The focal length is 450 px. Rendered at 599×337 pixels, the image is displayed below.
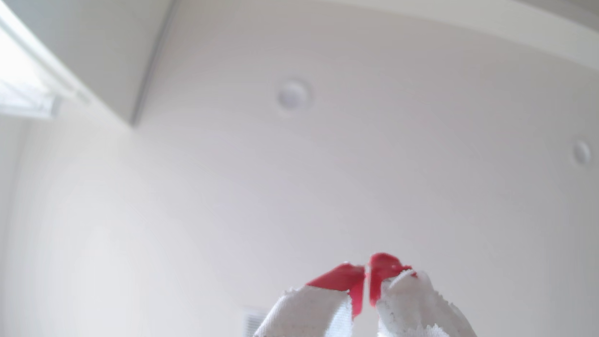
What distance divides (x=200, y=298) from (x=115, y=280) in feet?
0.613

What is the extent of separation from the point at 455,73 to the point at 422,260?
0.392m

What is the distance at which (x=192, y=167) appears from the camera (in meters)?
0.837

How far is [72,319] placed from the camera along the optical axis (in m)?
0.783

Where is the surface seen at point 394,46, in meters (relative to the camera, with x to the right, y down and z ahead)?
(0.194, -0.255, 0.884)

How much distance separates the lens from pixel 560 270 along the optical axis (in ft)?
2.592

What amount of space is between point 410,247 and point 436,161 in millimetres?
175

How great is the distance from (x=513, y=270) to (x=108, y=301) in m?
0.826

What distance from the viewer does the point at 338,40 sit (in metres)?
0.886

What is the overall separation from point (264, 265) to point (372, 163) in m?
0.279

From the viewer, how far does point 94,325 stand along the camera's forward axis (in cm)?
78.1

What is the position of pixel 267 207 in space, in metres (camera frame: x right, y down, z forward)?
(-0.059, 0.072, 0.824)

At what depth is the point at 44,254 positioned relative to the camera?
2.647ft

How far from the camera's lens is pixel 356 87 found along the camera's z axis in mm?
866

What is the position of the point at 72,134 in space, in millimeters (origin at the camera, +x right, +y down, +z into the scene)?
(-500, -77, 850)

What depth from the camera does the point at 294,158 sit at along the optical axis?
0.841m

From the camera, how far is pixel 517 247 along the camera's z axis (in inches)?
31.63

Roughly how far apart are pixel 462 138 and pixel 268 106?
0.388m
